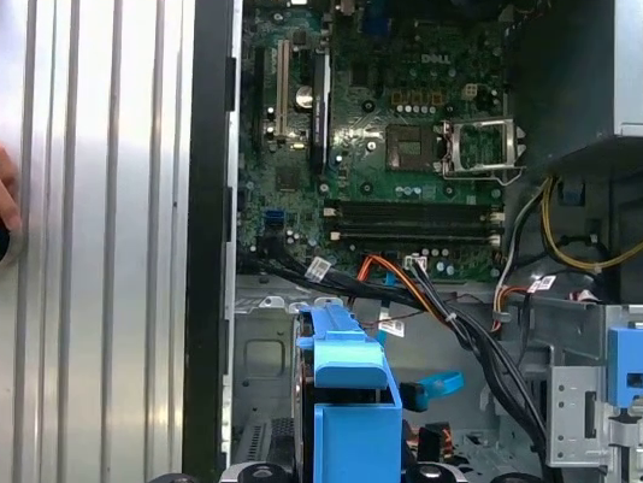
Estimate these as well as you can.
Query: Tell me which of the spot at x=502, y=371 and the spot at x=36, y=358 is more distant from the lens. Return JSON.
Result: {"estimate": "spot at x=36, y=358"}
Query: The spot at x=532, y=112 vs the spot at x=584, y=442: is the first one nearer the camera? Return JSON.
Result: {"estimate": false}
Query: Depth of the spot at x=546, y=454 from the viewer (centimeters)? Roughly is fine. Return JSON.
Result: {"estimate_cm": 29}
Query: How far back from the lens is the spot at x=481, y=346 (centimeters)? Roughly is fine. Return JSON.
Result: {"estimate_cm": 36}
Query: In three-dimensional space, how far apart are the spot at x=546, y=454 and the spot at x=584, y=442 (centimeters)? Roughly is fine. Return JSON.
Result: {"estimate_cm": 2}
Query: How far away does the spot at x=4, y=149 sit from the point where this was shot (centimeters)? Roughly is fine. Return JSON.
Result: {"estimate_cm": 42}
